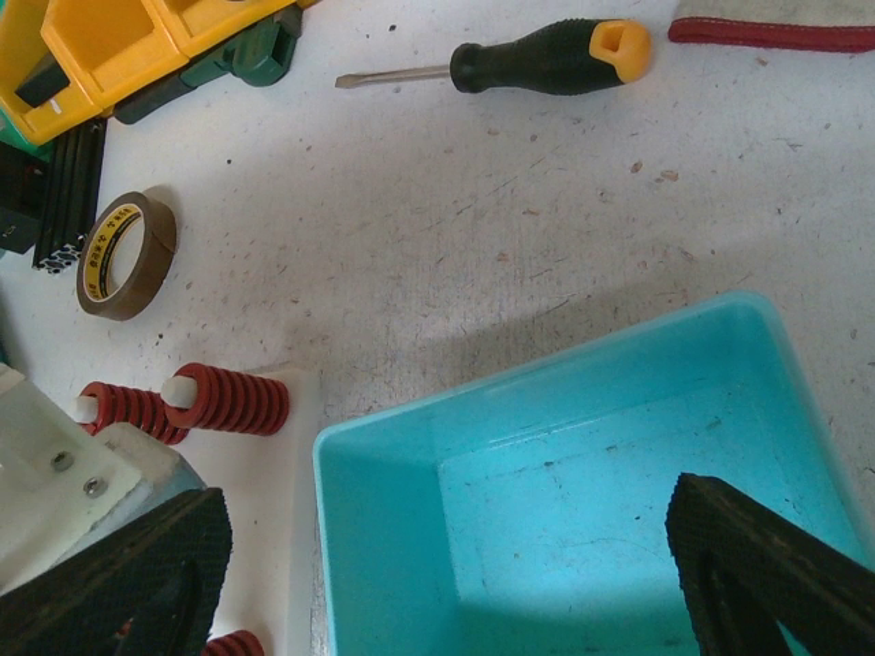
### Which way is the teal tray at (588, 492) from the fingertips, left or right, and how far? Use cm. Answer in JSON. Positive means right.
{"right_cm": 5.6}

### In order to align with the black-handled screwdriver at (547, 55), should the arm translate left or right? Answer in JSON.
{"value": "right"}

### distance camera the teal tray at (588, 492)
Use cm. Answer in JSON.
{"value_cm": 20.0}

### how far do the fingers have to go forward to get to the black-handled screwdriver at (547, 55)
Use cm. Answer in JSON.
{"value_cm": 19.5}

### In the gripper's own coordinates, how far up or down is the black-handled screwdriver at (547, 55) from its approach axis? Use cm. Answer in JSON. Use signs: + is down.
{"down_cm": -7.4}

